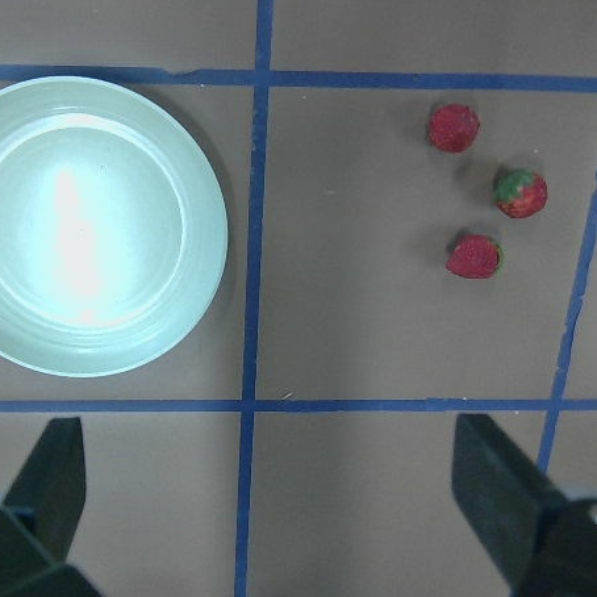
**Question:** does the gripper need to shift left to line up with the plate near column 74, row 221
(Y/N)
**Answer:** Y

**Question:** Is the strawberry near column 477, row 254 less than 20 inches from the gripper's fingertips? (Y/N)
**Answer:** Y

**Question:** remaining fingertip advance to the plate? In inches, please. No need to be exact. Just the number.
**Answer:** 10

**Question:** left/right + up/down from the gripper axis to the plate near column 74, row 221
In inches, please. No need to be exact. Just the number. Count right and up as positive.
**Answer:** (-5, 1)

